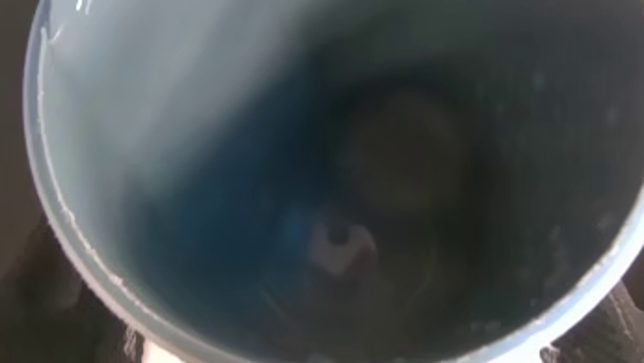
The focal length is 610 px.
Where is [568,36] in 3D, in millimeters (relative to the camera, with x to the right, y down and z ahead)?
(36, -22, 91)

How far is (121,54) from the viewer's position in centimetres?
8.9

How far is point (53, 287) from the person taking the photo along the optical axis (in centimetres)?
8.4

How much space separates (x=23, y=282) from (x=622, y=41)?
3.43 inches

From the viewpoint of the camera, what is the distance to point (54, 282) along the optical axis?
0.276 ft

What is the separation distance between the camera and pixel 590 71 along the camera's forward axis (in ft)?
0.29

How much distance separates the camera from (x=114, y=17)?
3.33 inches

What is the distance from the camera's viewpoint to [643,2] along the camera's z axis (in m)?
0.07

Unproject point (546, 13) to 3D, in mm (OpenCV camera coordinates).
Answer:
(34, -26, 93)

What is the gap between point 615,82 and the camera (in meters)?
0.08

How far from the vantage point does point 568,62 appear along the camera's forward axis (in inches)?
3.65

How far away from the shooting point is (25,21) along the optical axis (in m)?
0.25

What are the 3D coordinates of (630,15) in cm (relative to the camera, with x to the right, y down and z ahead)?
(3.8, -2.1, 7.7)
